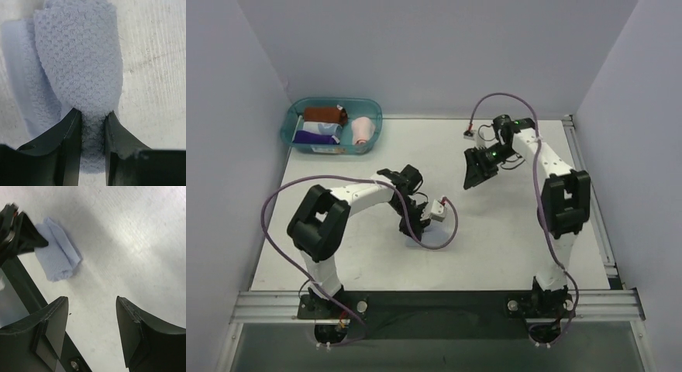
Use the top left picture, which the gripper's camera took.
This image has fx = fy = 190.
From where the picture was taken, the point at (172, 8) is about 176 mm away.
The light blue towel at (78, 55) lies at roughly 124 mm from the camera.
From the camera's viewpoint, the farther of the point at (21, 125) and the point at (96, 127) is the point at (21, 125).
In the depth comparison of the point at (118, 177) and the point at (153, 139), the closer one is the point at (118, 177).
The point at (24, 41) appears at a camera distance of 140 mm.
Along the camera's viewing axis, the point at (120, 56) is 130 mm out.
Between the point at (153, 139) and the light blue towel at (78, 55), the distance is 133 mm.
